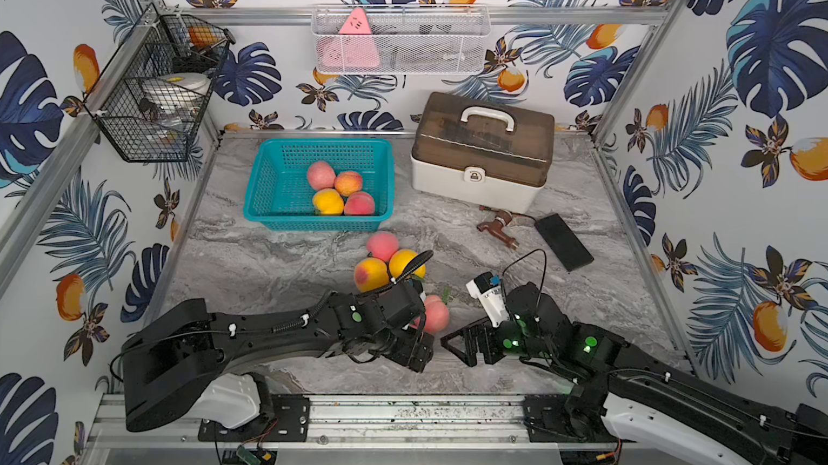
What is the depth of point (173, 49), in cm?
98.6
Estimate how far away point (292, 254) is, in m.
0.985
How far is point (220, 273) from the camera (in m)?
0.955
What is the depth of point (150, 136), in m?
0.825
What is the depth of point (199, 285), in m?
0.937
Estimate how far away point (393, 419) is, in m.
0.771
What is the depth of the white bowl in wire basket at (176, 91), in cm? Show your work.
Edges: (143, 91), (209, 91)
Real span ≈ 12.8 cm
Span in pixels = 209 - 143 = 66 px
Focal length ≈ 400 px
Depth = focal length × real span / span in pixels = 400 × 12.8 / 66 = 77.6 cm
